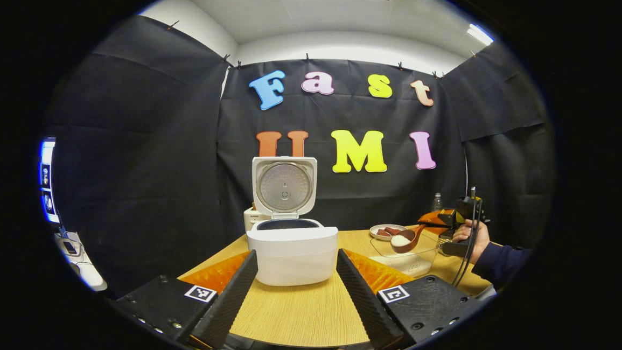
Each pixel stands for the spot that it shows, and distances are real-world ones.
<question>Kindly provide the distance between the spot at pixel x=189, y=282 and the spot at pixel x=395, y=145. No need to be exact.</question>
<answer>109cm</answer>
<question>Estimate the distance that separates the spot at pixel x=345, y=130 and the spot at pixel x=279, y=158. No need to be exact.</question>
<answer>57cm</answer>
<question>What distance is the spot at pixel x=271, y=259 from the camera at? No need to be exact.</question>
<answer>32cm</answer>
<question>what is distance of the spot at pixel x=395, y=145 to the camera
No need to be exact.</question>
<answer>94cm</answer>
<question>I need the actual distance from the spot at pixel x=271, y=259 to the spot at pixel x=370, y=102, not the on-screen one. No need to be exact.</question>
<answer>108cm</answer>
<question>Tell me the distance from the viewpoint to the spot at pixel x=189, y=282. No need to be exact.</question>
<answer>7cm</answer>
